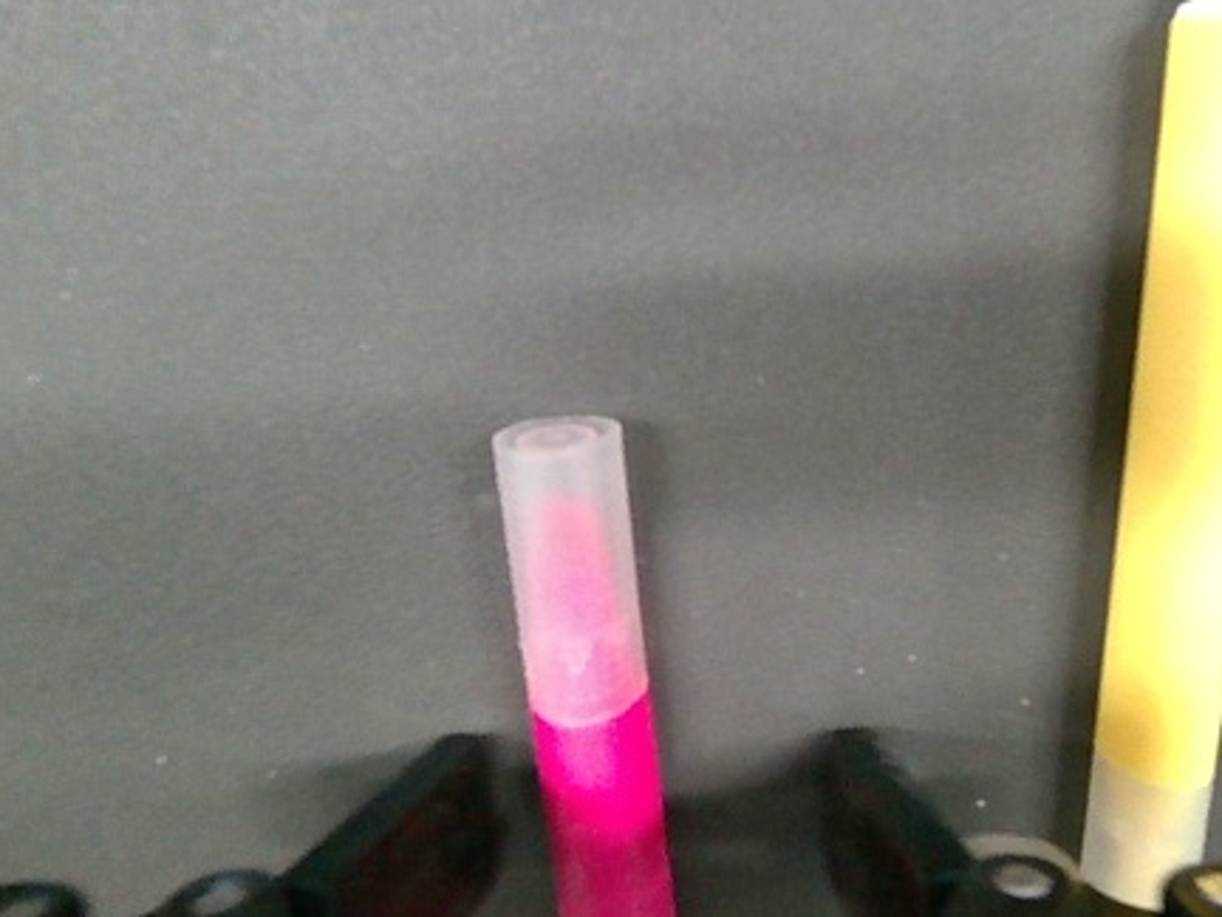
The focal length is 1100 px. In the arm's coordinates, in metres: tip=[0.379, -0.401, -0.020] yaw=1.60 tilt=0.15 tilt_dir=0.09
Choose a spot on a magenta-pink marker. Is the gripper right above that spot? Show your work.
Magenta-pink marker: pixel (586, 765)
Spot straight below the gripper: (661, 820)
Gap right in the image ≈ -0.007 m
Gap up in the image ≈ 0.023 m
Image right, in the arm's axes = (cos(yaw), sin(yaw)) = (cos(1.60), sin(1.60)) = (-0.029, 1.000)
Image up, in the arm's axes = (-sin(yaw), cos(yaw)) = (-1.000, -0.029)
Move = gap right × image right + gap up × image up = -0.007 × (-0.029, 1.000) + 0.023 × (-1.000, -0.029) = (-0.023, -0.008) m
Target = tip + move = (0.379, -0.401) + (-0.023, -0.008) = (0.356, -0.409) m
Length of the move = √((-0.023)² + (-0.008)²) = 0.024 m
Lined up (within 0.02 m)? 0.024 ≥ 0.02, so no
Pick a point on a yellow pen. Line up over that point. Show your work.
Yellow pen: pixel (1209, 425)
Spot straight below the gripper: (661, 820)
Gap right in the image ≈ 0.067 m
Gap up in the image ≈ 0.066 m
Image right, in the arm's axes = (cos(yaw), sin(yaw)) = (cos(1.60), sin(1.60)) = (-0.029, 1.000)
Image up, in the arm's axes = (-sin(yaw), cos(yaw)) = (-1.000, -0.029)
Move = gap right × image right + gap up × image up = 0.067 × (-0.029, 1.000) + 0.066 × (-1.000, -0.029) = (-0.068, 0.065) m
Target = tip + move = (0.379, -0.401) + (-0.068, 0.065) = (0.311, -0.336) m
Length of the move = √((-0.068)² + 0.065²) = 0.094 m
Lined up before the move (within 0.02 m)? 0.094 ≥ 0.02, so no
